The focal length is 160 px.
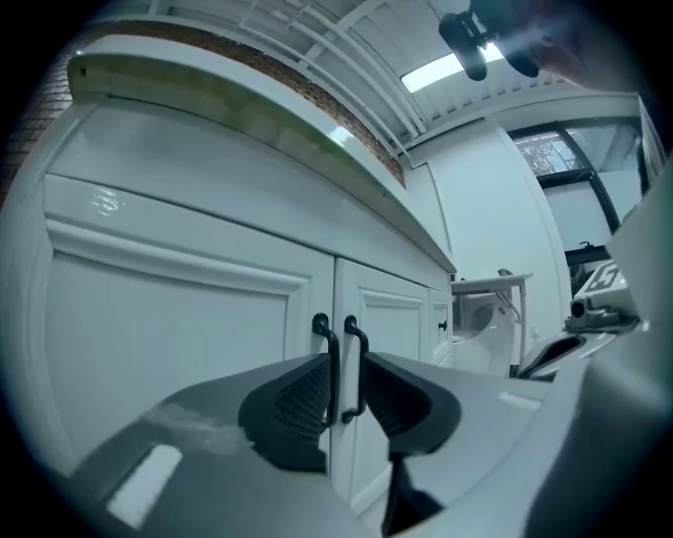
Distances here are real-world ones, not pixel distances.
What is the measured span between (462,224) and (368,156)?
1.625 m

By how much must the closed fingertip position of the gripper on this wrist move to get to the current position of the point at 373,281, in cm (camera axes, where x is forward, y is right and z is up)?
(9.1, 3.7, 4.0)

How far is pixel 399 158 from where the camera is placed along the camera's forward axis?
6.117 feet

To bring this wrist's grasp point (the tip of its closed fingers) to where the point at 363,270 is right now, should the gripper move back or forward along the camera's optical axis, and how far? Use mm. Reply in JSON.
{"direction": "forward", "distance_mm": 79}

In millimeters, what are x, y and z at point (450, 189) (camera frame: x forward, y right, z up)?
(1380, 1187, 868)

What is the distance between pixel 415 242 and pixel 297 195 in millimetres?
269

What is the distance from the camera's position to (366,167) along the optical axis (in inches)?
6.08

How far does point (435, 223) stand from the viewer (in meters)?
1.460

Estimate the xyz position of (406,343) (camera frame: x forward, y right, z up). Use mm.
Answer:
(254, 119, -128)

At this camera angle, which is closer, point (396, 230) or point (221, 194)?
point (221, 194)

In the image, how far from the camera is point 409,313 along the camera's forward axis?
0.273 m

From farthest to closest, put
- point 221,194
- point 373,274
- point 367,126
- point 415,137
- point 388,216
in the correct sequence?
point 415,137 > point 367,126 > point 388,216 > point 373,274 > point 221,194

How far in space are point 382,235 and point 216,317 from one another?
0.735 feet

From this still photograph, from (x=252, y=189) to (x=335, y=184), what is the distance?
102 millimetres

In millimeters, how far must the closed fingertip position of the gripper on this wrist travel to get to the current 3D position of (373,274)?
110

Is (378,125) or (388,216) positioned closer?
(388,216)

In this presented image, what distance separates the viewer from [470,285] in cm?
71.8

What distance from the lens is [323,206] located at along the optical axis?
16.2cm

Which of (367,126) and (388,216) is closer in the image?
(388,216)

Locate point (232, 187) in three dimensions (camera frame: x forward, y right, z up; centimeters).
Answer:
(10.1, -8.2, 6.5)

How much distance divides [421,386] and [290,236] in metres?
0.139

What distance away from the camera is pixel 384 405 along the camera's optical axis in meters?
0.073

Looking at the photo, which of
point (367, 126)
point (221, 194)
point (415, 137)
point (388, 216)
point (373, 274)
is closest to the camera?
point (221, 194)

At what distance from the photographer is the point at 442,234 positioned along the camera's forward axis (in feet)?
4.596

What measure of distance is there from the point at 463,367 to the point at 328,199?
102.4 centimetres

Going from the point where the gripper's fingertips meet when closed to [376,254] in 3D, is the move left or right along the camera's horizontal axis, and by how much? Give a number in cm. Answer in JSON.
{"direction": "right", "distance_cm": 4.4}

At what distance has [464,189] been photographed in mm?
1282
